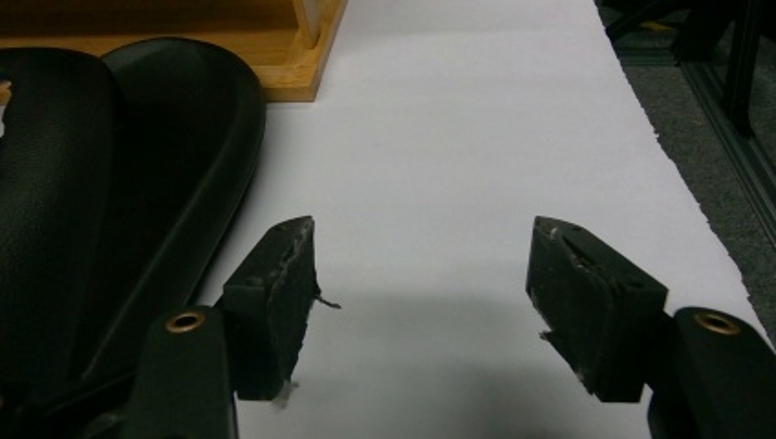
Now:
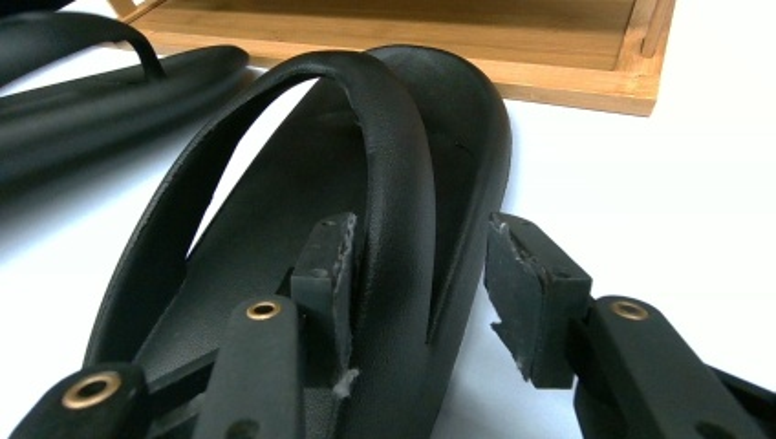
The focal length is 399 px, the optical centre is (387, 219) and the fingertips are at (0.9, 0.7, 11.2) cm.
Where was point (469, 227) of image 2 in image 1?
[74, 257]
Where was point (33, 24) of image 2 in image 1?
out of view
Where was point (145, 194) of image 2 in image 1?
out of view
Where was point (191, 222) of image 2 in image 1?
out of view
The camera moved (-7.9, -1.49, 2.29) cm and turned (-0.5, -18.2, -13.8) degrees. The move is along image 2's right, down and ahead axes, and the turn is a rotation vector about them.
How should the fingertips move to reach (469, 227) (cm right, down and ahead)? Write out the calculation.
In image 1: (74, 257)
Lens distortion: small
With the camera's turn undone = (74, 257) rotated by (0.5, 18.2, 13.8) degrees = (242, 198)
Parallax in x = 242 - 469 = -227 px
Pixels from centre = 242 - 387 = -145 px
Depth = (focal length * move right - pixels from centre * move ahead) / parallax = (399 * (-7.9) - (-145) * 2.29) / (-227) = (-3152.1 - (-332.05)) / (-227) = -2820.05 / (-227) = 12.4 cm
Right of the camera = (x - centre x) * depth / focal length = (469 - 387) * 12.4 / 399 = 2.5 cm
Down from the camera = (y - centre y) * depth / focal length = (227 - 219) * 12.4 / 399 = 0.2 cm
Offset = (right, down, depth) - fingertips = (2.5, 0.2, 12.4) - (0.9, 0.7, 11.2) = (1.6, -0.5, 1.2) cm
Between the fingers? maybe
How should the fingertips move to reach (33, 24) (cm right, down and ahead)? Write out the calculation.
In image 1: out of view, so can't triangulate
Estimated depth ≈ 18.5 cm
Right of the camera = (x - centre x) * depth / focal length = (33 - 387) * 18.5 / 399 = -16.4 cm
Down from the camera = (y - centre y) * depth / focal length = (24 - 219) * 18.5 / 399 = -9.0 cm
Offset = (right, down, depth) - fingertips = (-16.4, -9.0, 18.5) - (0.9, 0.7, 11.2) = (-17.3, -9.7, 7.3) cm
Between the fingers? no
